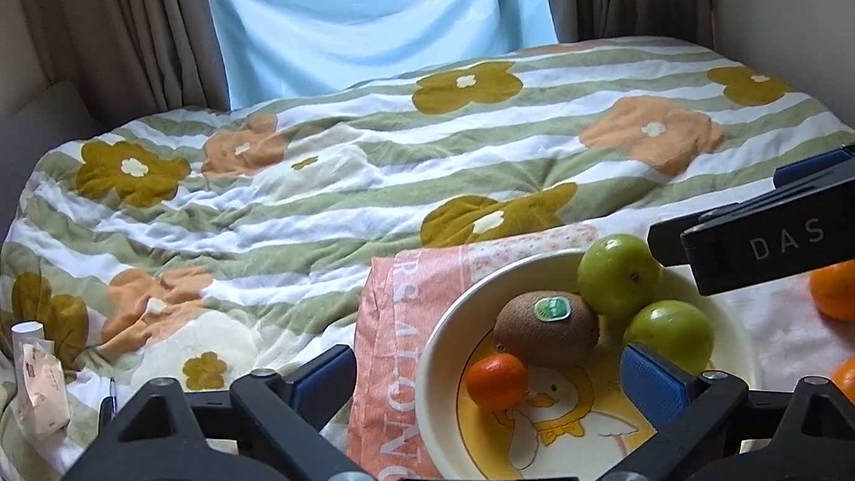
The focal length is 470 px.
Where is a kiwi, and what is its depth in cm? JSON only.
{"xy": [554, 341], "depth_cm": 26.7}
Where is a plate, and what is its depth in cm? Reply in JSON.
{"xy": [592, 426], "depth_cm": 24.8}
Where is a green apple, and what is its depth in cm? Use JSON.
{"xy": [678, 330], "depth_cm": 23.4}
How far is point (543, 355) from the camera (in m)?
0.270
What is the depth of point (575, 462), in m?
0.233
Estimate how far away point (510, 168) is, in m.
0.808
